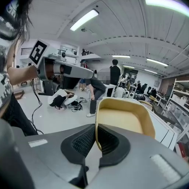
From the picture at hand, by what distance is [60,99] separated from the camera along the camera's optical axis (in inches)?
50.37

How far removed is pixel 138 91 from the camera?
3551 millimetres

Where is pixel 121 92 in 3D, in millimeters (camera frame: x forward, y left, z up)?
(2436, -1287, 97)

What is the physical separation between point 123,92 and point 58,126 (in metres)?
2.66

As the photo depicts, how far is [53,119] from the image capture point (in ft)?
3.60

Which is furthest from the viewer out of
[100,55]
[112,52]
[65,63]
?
[100,55]

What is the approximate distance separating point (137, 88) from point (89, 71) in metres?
4.83

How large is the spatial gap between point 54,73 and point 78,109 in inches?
64.24

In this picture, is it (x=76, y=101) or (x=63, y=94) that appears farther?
(x=76, y=101)

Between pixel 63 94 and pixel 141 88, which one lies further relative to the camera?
pixel 141 88

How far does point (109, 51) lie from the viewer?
3479mm

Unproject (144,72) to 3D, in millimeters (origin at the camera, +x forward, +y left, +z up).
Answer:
(4628, -5563, 2433)

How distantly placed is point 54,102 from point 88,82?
0.99 meters

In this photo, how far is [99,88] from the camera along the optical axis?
1.40 m

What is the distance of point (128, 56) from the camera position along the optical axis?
272.2cm

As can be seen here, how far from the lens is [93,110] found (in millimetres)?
1436

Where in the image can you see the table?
[163,129]

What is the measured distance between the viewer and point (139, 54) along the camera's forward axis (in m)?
2.45
